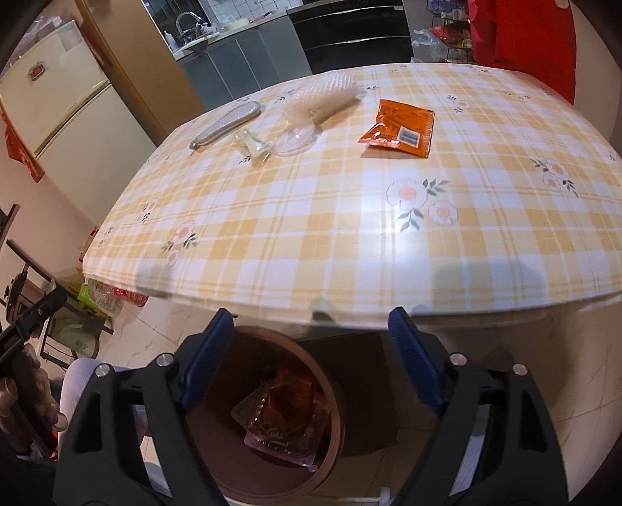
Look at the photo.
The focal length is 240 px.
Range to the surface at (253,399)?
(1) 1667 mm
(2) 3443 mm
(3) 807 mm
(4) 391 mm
(4)
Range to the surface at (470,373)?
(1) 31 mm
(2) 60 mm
(2)
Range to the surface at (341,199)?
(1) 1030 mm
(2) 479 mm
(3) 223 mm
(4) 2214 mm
(3)
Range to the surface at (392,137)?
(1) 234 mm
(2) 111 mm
(1)
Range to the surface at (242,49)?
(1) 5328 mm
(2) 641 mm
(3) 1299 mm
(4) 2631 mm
(3)
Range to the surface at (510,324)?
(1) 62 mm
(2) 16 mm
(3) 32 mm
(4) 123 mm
(4)
